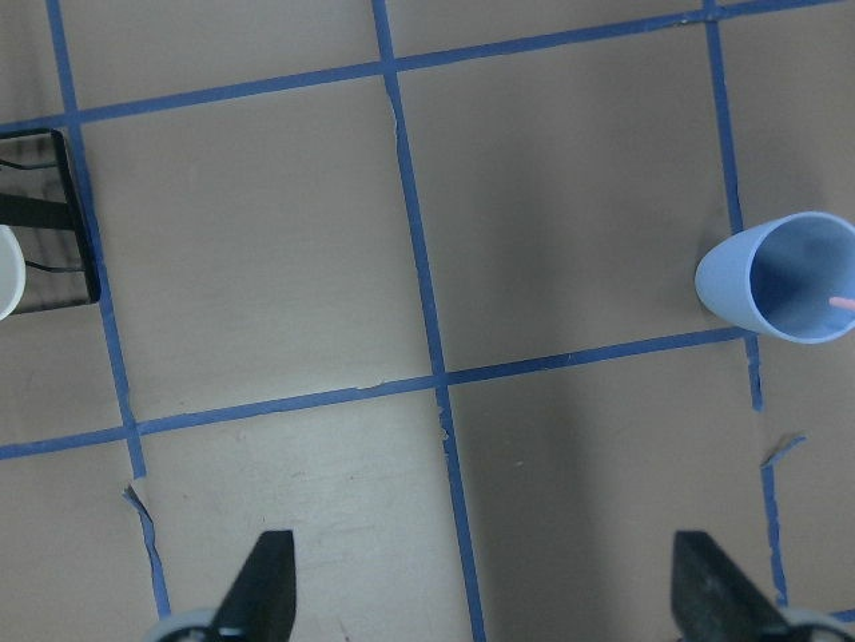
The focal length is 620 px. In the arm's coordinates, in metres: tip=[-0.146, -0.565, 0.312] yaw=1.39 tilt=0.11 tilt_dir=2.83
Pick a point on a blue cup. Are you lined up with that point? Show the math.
Blue cup: at (770, 280)
Going straight down, the gripper lands at: (445, 393)
Error right in the picture ≈ 0.248 m
Error up in the picture ≈ 0.083 m
Picture right, in the arm's axes = (cos(yaw), sin(yaw)) = (cos(1.39), sin(1.39)) = (0.180, 0.984)
Picture up, in the arm's axes = (-sin(yaw), cos(yaw)) = (-0.984, 0.180)
Move = error right * picture right + error up * picture up = 0.248 * (0.180, 0.984) + 0.083 * (-0.984, 0.180) = (-0.037, 0.259) m
Goal = tip + move = (-0.146, -0.565) + (-0.037, 0.259) = (-0.183, -0.306) m
Distance to move = sqrt((-0.037)^2 + 0.259^2) = 0.262 m
Lined up (within 0.02 m)? 0.262 >= 0.02, so no
